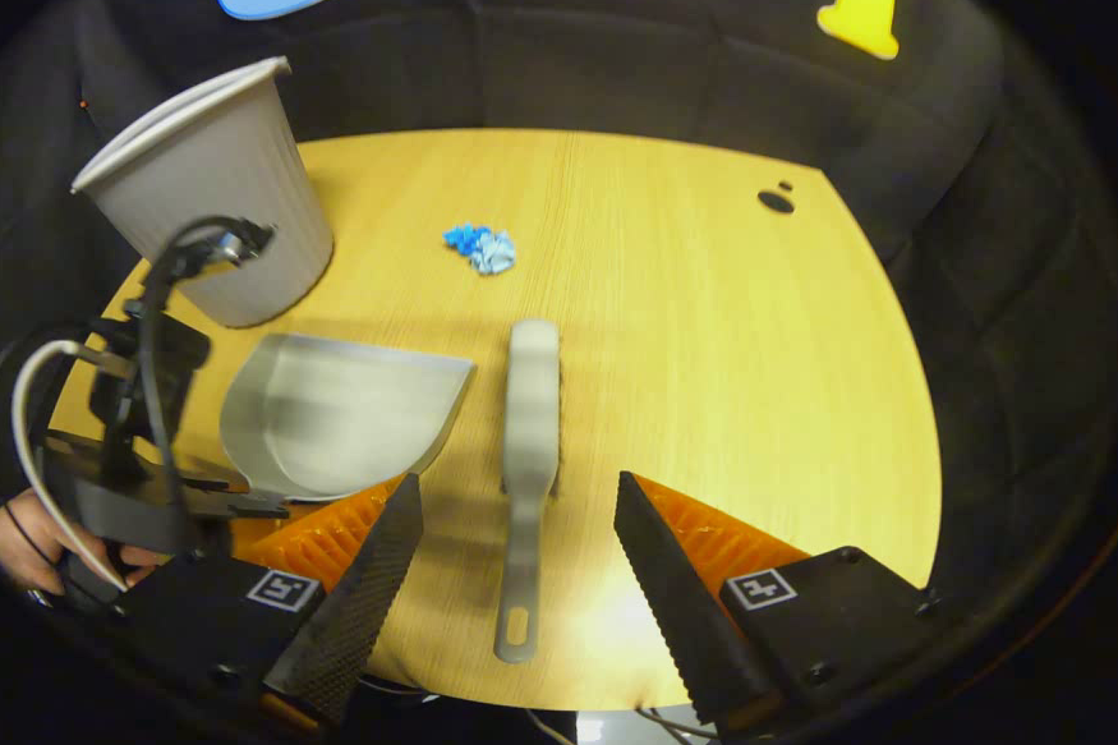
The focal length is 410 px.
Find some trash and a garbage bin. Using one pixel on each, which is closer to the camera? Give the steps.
Trash: pixel (481, 247), depth ≈ 39.1 cm
Garbage bin: pixel (222, 207), depth ≈ 24.1 cm
Compare the depths: 24.1 < 39.1
Answer: garbage bin
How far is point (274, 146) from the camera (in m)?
0.259
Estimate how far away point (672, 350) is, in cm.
31.9
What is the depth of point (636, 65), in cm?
41.8
